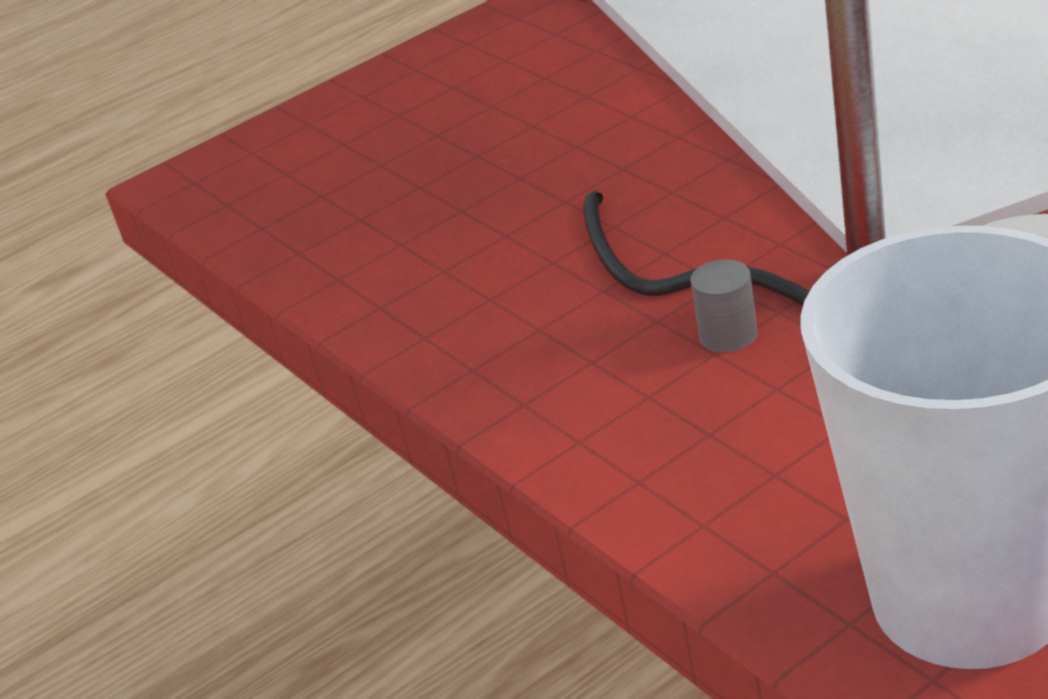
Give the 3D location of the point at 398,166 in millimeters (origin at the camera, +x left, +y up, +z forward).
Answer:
(52, 76, 718)

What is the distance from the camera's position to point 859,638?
0.46m

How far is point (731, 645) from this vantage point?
18.47 inches

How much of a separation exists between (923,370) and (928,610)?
6.4 cm

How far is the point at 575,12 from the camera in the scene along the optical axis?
0.80m

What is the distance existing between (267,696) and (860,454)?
103.1cm

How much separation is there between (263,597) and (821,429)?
999 mm

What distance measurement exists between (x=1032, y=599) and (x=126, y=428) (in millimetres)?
1370

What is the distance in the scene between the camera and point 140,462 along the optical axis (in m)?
1.65

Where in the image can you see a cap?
(724, 305)

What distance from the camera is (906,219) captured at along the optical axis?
0.60 metres

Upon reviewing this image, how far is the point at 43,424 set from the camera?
1.73 meters

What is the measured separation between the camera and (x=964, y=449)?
1.284 feet

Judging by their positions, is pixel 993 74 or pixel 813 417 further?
pixel 993 74

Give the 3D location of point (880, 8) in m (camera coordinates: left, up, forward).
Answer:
(-0.153, 0.146, 0.736)

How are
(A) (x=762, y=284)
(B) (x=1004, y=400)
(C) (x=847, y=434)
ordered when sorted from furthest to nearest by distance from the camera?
(A) (x=762, y=284)
(C) (x=847, y=434)
(B) (x=1004, y=400)

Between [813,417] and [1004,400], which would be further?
[813,417]

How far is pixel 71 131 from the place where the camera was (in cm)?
225.9
